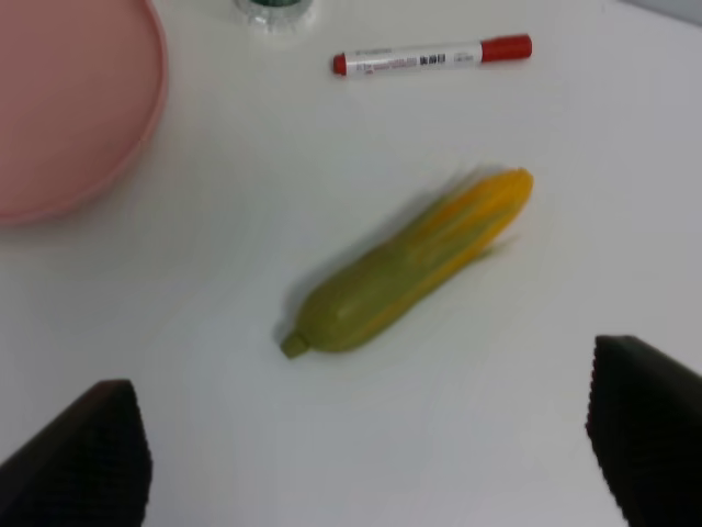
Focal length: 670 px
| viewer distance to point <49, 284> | 43.3 centimetres. |
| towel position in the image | Towel not found. |
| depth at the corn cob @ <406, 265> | 42.0 centimetres. |
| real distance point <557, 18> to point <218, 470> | 42.6 centimetres. |
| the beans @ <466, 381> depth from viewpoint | Not in this picture. |
